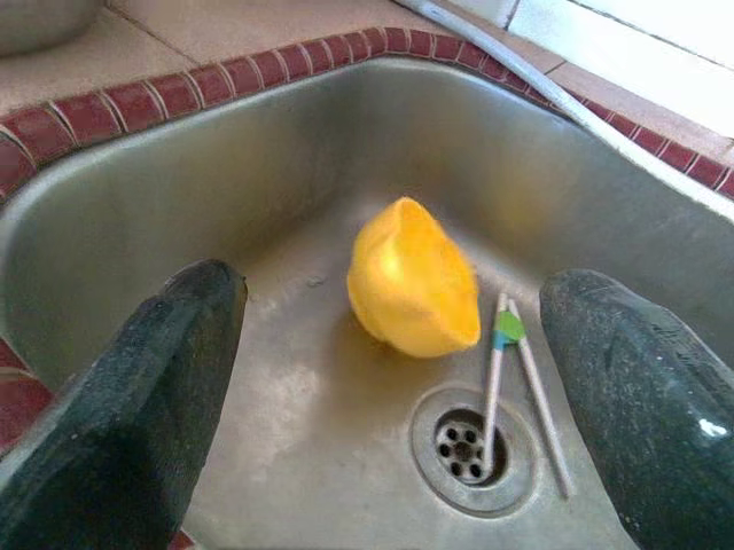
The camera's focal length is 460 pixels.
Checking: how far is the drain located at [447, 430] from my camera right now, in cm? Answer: It's roughly 30.8 centimeters from the lens.
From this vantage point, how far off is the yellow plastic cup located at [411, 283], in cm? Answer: The yellow plastic cup located at [411, 283] sits about 26.9 centimeters away.
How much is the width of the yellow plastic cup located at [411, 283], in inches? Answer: Just about 4.0 inches.
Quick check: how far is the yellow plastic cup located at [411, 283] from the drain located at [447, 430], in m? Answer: Best guess: 0.112 meters.
